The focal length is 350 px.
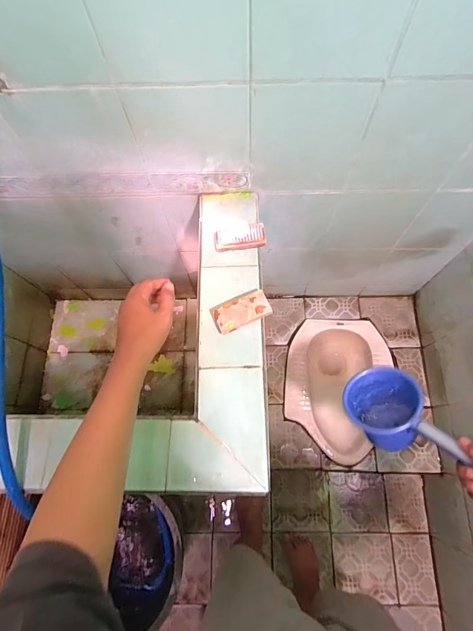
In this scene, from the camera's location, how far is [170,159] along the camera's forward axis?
0.681m

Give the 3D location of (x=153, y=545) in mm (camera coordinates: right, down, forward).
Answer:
(-247, 688, 1059)

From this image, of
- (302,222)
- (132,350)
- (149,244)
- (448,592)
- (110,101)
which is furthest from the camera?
(448,592)

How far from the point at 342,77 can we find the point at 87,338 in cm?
123.4

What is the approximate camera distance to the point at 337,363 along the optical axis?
132.7 centimetres

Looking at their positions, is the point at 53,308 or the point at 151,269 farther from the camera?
the point at 53,308

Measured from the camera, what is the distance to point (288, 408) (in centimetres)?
120.9

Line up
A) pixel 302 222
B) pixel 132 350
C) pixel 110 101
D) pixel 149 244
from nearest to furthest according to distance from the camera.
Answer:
1. pixel 132 350
2. pixel 110 101
3. pixel 302 222
4. pixel 149 244

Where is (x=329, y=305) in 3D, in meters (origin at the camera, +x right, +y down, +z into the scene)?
(0.356, -0.037, 1.322)

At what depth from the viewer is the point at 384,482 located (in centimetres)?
127.1

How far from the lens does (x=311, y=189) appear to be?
2.526 ft

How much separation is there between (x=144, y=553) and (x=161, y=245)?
35.90 inches

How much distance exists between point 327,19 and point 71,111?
0.422 metres

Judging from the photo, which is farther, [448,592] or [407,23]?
[448,592]

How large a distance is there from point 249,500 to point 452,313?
0.905 metres

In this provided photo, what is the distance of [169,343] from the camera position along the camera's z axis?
4.366 ft

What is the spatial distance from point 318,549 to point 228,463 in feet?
2.959

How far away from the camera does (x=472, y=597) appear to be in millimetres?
993

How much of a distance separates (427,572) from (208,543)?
75.9cm

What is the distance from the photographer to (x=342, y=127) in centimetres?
62.0

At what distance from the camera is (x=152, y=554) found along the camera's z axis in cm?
104.8

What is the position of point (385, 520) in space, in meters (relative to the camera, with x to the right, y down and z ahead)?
(0.530, 0.727, 1.239)

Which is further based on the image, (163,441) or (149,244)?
(149,244)
